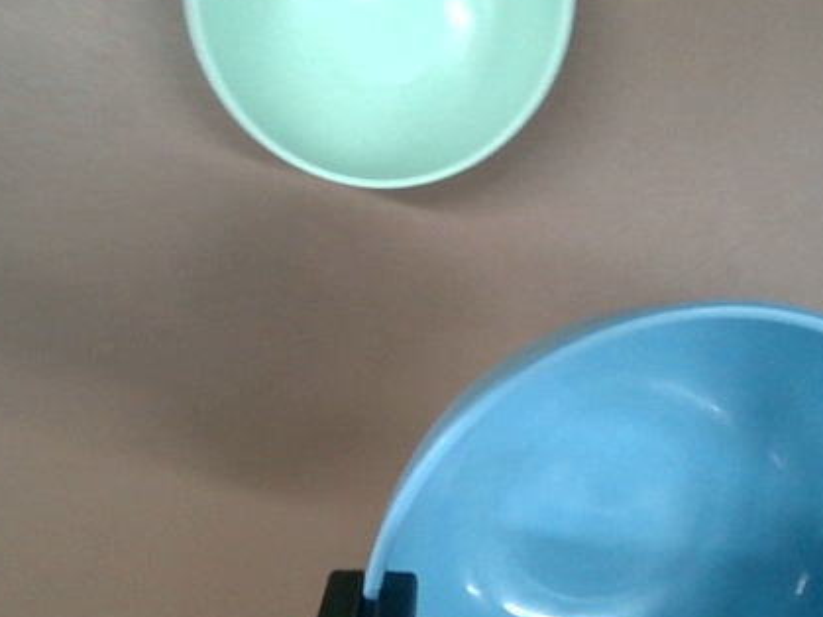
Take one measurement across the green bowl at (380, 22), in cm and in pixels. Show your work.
True size ≈ 13.4 cm
Edges: (191, 32), (570, 32)
Apparent size = 570 − 191 = 379 px
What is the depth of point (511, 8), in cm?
29.5
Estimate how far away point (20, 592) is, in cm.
37.1
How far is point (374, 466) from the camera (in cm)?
36.4
